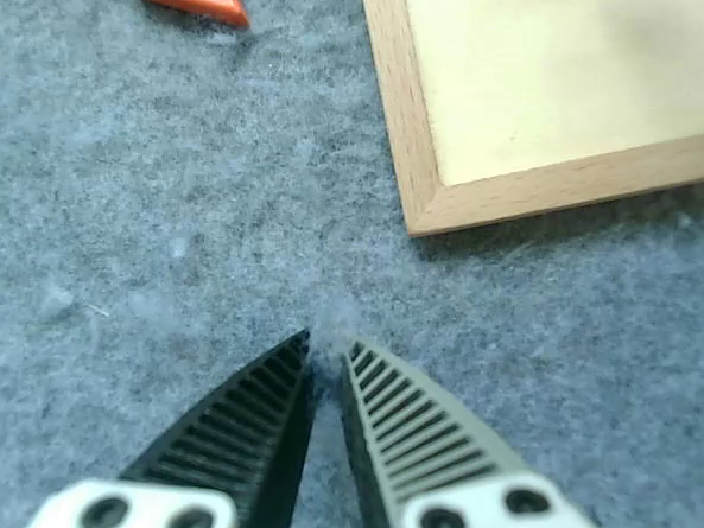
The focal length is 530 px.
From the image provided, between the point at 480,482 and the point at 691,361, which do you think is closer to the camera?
the point at 480,482

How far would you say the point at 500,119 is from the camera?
129 mm

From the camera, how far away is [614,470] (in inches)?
4.90

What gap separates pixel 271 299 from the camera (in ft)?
0.44

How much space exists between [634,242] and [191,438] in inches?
4.15

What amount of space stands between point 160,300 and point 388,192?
0.213ft

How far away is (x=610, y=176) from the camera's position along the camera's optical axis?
122 millimetres

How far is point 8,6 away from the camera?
0.486 feet

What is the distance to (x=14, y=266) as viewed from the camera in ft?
0.47

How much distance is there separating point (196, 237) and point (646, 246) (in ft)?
0.36

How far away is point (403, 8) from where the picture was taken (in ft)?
0.42

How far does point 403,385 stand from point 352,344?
0.03 meters

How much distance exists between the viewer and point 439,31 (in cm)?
13.2

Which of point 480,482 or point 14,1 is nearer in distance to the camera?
point 480,482

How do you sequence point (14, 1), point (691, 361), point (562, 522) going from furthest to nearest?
point (14, 1) > point (691, 361) > point (562, 522)

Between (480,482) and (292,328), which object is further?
(292,328)

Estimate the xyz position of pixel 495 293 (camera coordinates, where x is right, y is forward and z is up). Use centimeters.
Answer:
(3.5, 12.9, -0.7)

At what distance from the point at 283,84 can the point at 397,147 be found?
35 millimetres

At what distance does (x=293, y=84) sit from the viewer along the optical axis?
0.450 feet

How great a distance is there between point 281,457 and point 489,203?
72mm

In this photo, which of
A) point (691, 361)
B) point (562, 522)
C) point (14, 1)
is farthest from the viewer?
point (14, 1)

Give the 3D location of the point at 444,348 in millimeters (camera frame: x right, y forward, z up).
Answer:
(22, 130, -20)

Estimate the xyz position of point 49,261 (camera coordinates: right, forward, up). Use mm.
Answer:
(-81, 143, 1)
